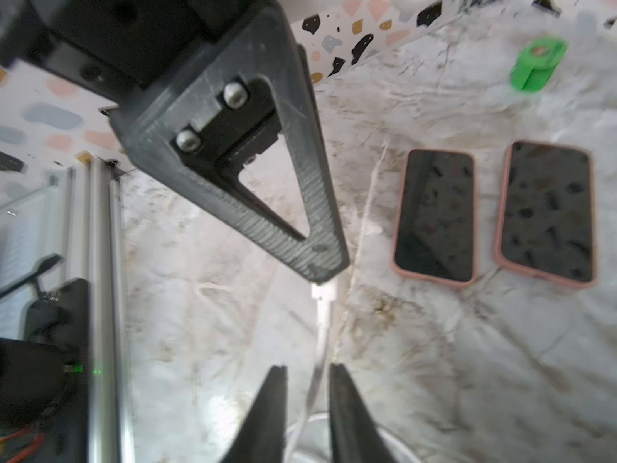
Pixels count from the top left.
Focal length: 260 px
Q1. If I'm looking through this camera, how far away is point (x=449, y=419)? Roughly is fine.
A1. Around 195 millimeters.

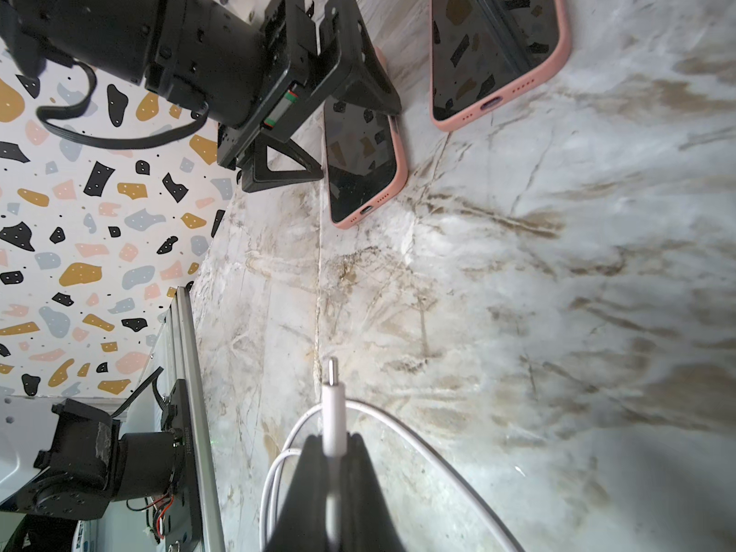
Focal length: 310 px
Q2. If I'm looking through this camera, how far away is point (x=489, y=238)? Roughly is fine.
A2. Around 169 millimeters.

